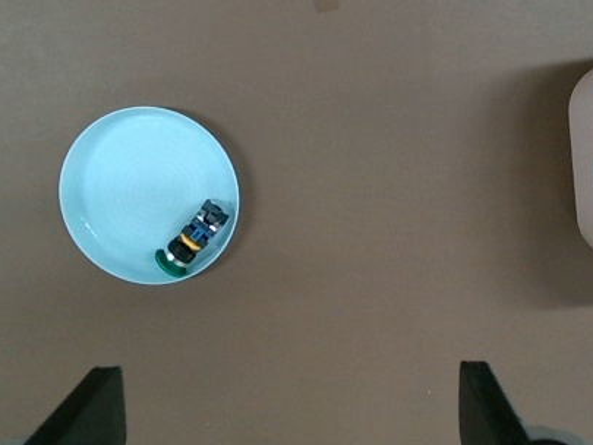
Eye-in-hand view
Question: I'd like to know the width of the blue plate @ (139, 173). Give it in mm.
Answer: Roughly 184 millimetres

